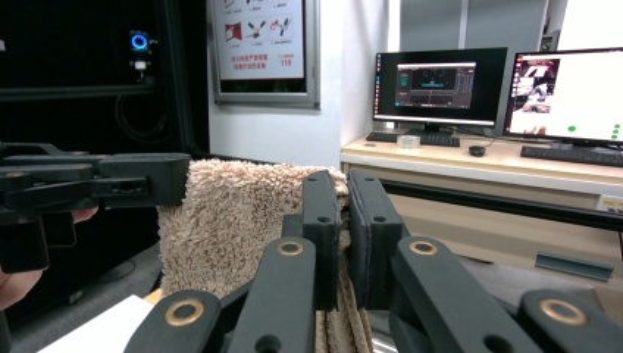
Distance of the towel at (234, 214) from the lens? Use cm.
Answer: Close to 15 centimeters.
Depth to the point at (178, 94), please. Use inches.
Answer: The camera is 57 inches from the point at (178, 94).
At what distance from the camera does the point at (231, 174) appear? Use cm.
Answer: The camera is 16 centimeters from the point at (231, 174).
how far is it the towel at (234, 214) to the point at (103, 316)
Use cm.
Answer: The distance is about 64 centimeters.
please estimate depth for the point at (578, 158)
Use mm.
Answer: That's 1191 millimeters.
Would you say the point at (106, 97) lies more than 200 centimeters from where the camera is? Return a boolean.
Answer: false
